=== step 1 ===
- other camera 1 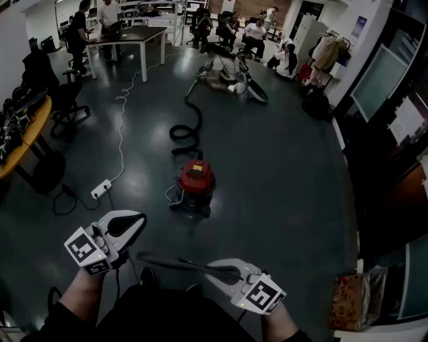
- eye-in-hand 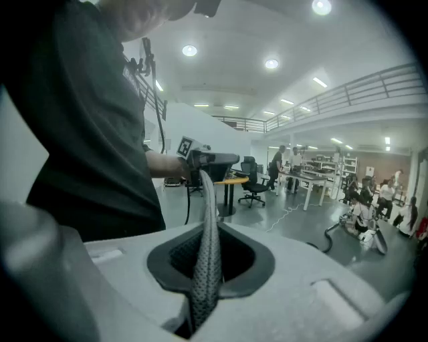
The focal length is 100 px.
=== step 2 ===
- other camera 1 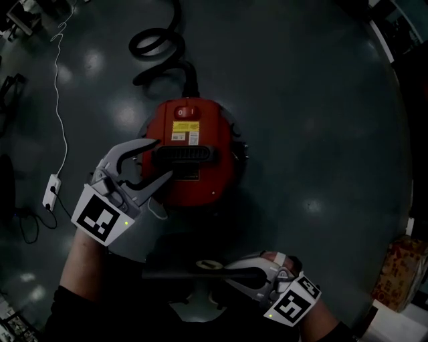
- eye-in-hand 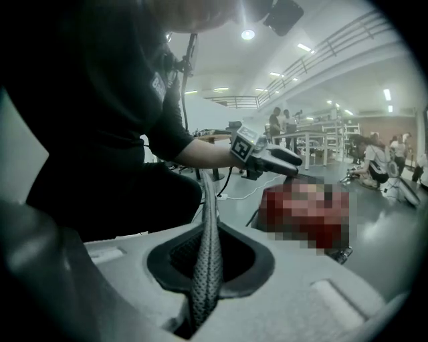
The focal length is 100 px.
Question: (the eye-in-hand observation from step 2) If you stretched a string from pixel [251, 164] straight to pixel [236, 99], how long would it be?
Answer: roughly 6.59 metres

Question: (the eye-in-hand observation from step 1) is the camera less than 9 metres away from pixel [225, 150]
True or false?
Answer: true

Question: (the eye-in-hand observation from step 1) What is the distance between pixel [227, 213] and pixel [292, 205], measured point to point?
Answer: I'd say 1.67 metres.

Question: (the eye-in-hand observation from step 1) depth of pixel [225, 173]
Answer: It's about 0.28 metres away.

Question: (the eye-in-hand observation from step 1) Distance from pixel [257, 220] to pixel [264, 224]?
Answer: Roughly 0.17 metres in a straight line.

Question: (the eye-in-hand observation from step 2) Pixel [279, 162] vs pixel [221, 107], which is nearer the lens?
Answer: Pixel [279, 162] is nearer the lens.

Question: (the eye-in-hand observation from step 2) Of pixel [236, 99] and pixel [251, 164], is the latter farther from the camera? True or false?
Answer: false

